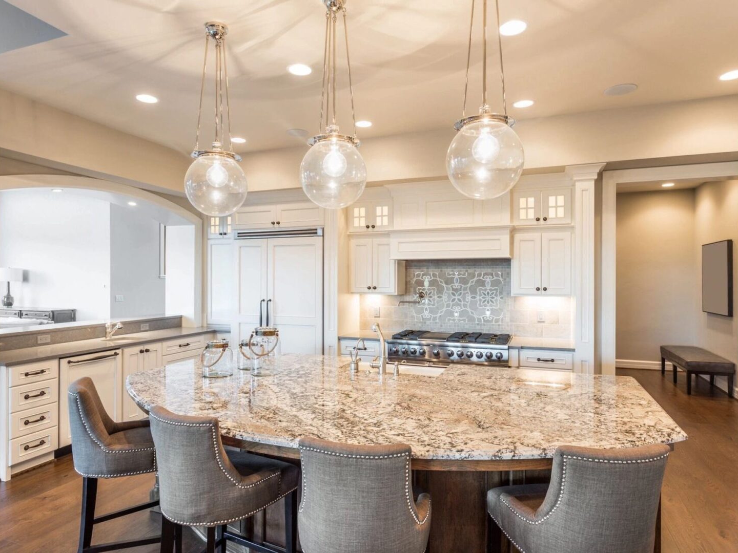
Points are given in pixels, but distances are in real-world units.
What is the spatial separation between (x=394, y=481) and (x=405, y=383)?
1119mm

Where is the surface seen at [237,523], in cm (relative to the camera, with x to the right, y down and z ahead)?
(-66, 124, 225)

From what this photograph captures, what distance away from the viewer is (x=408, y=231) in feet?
15.2

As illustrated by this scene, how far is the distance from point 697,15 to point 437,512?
2.83 metres

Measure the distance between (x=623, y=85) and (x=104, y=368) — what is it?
190 inches

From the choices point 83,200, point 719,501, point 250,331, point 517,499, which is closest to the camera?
point 517,499

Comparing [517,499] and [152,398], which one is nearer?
[517,499]

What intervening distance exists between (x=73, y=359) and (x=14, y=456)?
79 centimetres

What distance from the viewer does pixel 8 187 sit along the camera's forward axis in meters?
3.60

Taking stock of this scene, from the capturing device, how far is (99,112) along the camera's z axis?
12.6 feet

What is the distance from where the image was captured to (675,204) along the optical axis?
6.80 m

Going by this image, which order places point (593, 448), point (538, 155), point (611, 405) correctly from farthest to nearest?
point (538, 155), point (611, 405), point (593, 448)

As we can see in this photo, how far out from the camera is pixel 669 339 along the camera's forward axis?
270 inches

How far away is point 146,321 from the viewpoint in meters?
5.15

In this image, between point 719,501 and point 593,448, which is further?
point 719,501

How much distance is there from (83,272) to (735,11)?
1016 cm

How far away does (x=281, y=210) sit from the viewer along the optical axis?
5.11 m

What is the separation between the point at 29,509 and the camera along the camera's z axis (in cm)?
293

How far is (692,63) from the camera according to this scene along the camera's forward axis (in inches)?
113

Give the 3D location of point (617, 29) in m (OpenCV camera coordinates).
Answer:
(1.40, -1.39, 2.49)

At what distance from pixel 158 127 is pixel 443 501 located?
403 centimetres

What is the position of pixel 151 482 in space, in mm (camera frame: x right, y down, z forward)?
(-1596, 1518, 3316)
